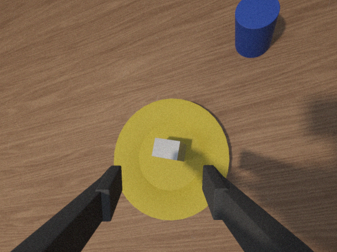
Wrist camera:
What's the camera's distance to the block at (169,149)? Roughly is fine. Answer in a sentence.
The camera sees the block at (169,149) at a depth of 0.26 m.
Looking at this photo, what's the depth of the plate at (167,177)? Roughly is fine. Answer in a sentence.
Measured from the camera, the plate at (167,177) is 0.29 m away.
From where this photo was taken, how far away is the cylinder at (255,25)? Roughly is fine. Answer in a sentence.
Along the camera's viewing axis, the cylinder at (255,25) is 0.24 m out.
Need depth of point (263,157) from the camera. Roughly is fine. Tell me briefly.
Judging by eye, point (263,157) is 0.26 m from the camera.
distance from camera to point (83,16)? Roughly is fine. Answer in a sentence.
From the viewpoint of this photo, point (83,16) is 0.42 m away.
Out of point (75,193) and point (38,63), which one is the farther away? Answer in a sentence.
Of the pair point (75,193) and point (38,63), the one farther out is point (38,63).
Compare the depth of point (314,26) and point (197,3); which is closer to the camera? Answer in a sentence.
Checking point (314,26) against point (197,3), the one with less depth is point (314,26).
